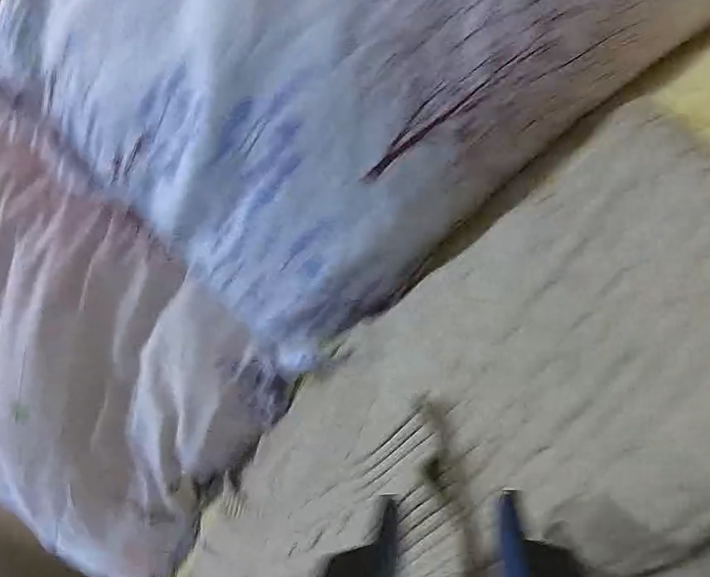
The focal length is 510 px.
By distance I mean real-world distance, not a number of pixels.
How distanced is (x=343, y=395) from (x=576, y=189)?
170mm

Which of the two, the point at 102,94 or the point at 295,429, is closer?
the point at 102,94

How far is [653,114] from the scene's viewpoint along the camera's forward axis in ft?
0.506

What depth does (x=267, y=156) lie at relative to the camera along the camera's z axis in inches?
9.27

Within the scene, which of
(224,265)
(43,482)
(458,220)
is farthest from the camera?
(43,482)

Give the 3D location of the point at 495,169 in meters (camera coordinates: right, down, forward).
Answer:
(0.060, -0.055, 0.218)

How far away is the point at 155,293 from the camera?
0.353 metres

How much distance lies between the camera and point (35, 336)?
1.139 ft

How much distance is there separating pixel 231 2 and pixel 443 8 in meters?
0.092

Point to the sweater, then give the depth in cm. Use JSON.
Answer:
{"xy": [617, 356], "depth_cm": 13.5}

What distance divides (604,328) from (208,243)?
220 mm

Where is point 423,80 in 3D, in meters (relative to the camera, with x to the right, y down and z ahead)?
(0.024, -0.085, 0.194)

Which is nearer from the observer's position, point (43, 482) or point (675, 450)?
point (675, 450)

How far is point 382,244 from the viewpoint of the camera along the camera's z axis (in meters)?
0.245

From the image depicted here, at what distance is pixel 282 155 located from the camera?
232mm

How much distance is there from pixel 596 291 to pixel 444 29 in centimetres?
11.6

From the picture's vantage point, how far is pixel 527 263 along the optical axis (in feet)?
0.631

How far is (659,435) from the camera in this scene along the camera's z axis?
0.359 feet
